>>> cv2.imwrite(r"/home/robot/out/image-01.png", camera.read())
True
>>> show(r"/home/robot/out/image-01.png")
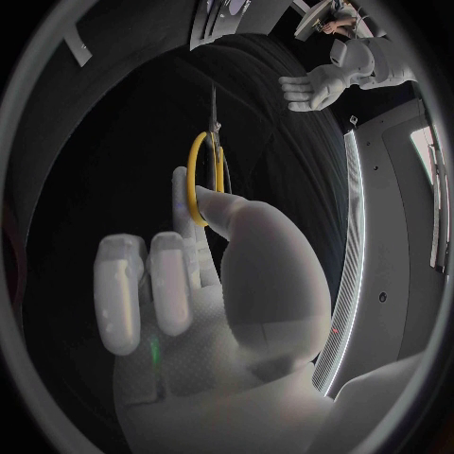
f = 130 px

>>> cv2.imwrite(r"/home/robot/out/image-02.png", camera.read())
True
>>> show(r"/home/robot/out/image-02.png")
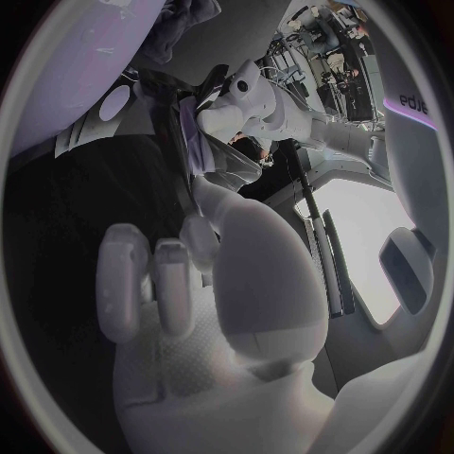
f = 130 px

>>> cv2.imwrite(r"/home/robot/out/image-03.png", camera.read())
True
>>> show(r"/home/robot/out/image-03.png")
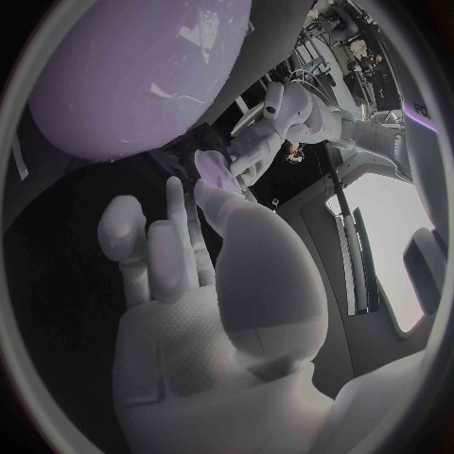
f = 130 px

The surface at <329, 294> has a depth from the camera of 107.2 centimetres.
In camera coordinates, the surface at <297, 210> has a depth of 227.0 centimetres.
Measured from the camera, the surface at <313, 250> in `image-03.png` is 154.2 centimetres away.
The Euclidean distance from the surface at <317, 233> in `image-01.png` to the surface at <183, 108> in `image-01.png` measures 99.5 centimetres.
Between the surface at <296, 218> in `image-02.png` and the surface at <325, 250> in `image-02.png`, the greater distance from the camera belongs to the surface at <296, 218> in `image-02.png`.
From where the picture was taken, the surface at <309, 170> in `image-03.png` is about 227.7 centimetres away.
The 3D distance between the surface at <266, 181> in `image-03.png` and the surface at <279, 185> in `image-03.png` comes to 29.3 centimetres.
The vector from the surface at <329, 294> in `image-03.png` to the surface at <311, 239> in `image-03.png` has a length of 76.6 centimetres.
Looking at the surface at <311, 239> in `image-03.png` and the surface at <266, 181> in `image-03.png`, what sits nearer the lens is the surface at <311, 239> in `image-03.png`.
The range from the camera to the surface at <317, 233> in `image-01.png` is 75.8 centimetres.
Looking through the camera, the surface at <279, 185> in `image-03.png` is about 256.0 centimetres away.
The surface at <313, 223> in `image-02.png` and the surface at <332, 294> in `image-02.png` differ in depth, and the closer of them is the surface at <332, 294> in `image-02.png`.
